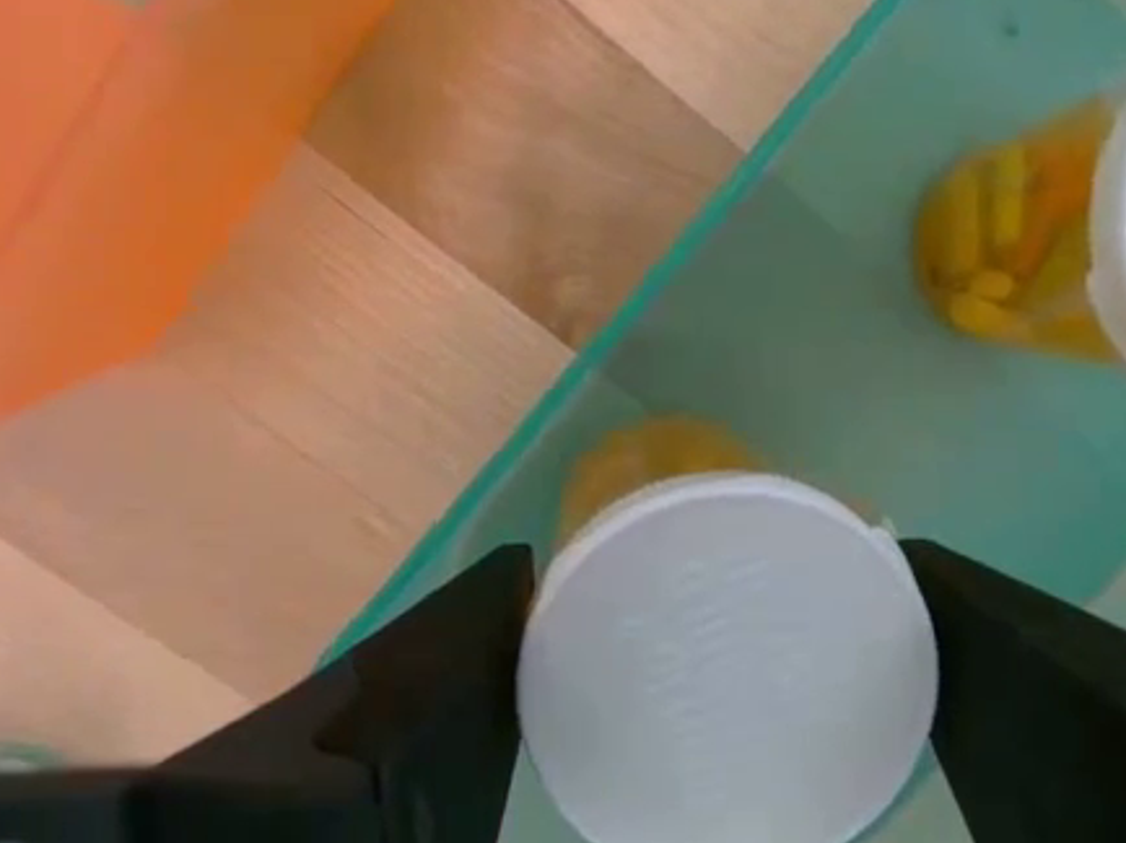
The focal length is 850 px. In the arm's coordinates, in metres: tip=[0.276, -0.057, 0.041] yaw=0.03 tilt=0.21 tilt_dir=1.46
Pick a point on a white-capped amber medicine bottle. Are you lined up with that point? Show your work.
White-capped amber medicine bottle: at (727, 673)
Where the gripper would land: (724, 584)
Gap right in the image ≈ -0.004 m
Gap up in the image ≈ 0.001 m
Image right, in the arm's axes = (cos(yaw), sin(yaw)) = (cos(0.03), sin(0.03)) = (1.000, 0.030)
Image up, in the arm's axes = (-sin(yaw), cos(yaw)) = (-0.030, 1.000)
Move = gap right × image right + gap up × image up = -0.004 × (1.000, 0.030) + 0.001 × (-0.030, 1.000) = (-0.004, 0.001) m
New position = tip + move = (0.276, -0.057) + (-0.004, 0.001) = (0.272, -0.056) m
Distance to move = √((-0.004)² + 0.001²) = 0.004 m
Lined up (within 0.02 m)? 0.004 < 0.02, so yes
